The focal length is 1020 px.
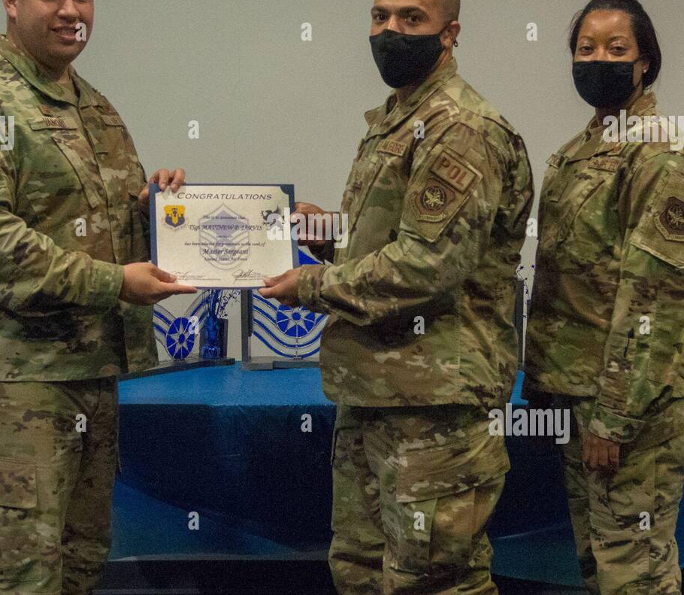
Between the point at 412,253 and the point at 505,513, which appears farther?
the point at 505,513

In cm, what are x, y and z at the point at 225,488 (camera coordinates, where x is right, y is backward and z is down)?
(-35, -306, 57)

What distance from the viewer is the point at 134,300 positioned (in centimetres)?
224

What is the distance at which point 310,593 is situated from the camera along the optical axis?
11.6 feet

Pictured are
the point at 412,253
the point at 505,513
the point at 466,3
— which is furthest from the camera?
the point at 466,3

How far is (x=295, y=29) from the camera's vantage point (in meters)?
3.68

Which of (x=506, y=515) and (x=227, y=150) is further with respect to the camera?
(x=227, y=150)

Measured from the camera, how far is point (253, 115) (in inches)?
146

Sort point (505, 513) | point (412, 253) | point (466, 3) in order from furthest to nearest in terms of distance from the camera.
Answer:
point (466, 3) > point (505, 513) > point (412, 253)

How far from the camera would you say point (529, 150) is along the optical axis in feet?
12.3

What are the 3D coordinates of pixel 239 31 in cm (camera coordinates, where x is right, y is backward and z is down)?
(-37, -367, -97)

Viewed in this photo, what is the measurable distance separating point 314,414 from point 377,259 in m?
0.88

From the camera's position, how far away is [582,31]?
2454 mm

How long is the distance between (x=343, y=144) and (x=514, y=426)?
52.3 inches

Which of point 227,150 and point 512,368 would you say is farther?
point 227,150

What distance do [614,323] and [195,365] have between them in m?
1.62

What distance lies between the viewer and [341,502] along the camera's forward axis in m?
2.43

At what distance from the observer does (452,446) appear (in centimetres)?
225

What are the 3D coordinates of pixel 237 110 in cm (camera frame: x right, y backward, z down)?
(-38, -370, -68)

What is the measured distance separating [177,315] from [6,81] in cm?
153

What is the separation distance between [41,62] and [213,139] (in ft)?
4.51

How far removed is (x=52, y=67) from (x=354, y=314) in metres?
0.93

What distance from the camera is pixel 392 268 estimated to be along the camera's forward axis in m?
2.17
